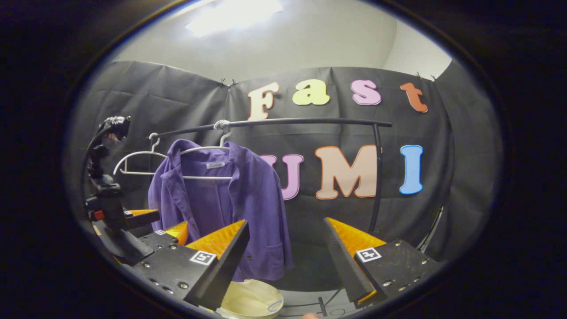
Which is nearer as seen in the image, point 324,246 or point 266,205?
point 266,205

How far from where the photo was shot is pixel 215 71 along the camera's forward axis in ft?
3.563

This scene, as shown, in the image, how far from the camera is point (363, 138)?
658 millimetres

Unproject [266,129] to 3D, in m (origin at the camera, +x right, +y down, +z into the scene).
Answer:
(-0.112, -0.251, 0.884)

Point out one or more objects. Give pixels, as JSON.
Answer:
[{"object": "cream round hamper", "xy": [250, 301]}]

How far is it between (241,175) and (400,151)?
78.4 centimetres

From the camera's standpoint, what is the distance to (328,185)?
0.713 metres

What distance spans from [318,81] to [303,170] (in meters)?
0.684

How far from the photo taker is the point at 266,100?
0.917m

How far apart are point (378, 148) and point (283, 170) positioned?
22.22 inches

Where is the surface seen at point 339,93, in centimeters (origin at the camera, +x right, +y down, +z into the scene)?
(34.7, -49.6, 74.2)

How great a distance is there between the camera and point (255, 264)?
42.5cm

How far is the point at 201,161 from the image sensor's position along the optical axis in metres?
0.390

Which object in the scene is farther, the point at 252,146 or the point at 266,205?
the point at 252,146

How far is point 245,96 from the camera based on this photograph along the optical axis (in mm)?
1019

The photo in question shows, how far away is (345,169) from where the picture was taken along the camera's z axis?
2.227 feet

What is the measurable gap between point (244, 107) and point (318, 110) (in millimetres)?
576

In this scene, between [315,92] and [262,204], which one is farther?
[315,92]
